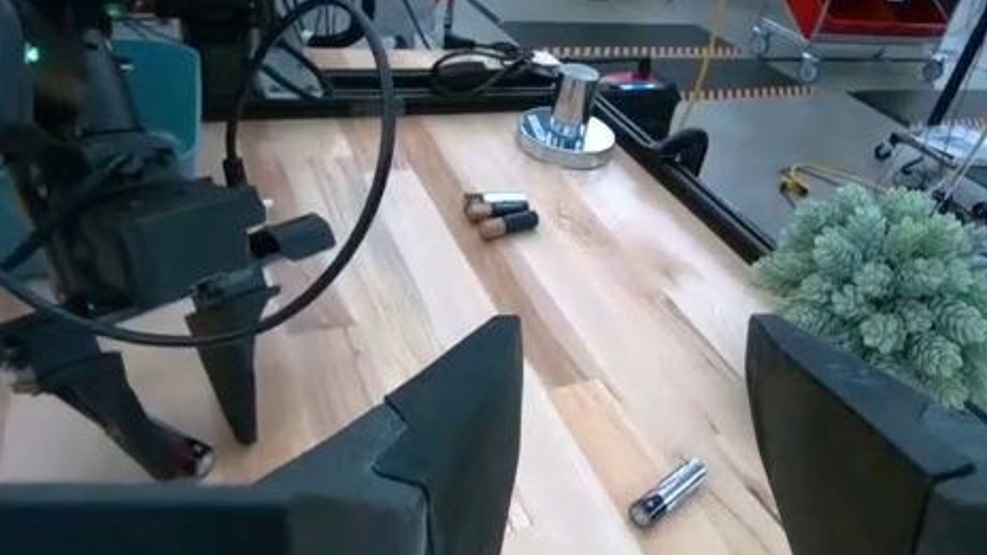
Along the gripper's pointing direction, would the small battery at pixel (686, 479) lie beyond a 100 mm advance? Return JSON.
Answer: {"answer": true}
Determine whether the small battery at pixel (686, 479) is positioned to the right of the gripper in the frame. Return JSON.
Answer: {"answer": true}
